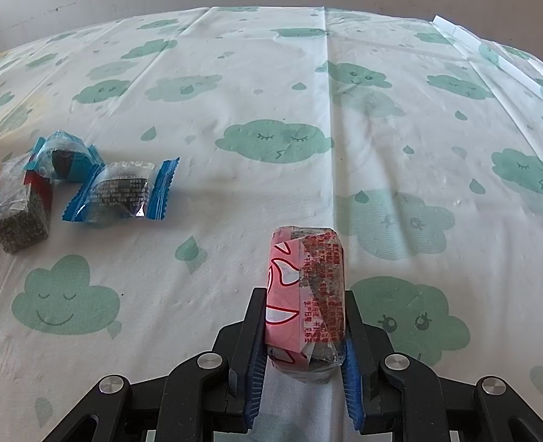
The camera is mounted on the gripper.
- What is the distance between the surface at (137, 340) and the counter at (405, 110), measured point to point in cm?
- 22.9 cm
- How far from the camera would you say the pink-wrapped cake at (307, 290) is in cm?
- 10.3 cm
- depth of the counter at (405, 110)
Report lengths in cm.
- 22.2 cm
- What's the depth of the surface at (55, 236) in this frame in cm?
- 15.8 cm
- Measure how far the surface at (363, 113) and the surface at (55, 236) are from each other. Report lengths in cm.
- 21.7 cm
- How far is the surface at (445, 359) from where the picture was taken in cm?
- 11.0 cm
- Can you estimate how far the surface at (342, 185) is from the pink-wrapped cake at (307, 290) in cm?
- 8.6 cm
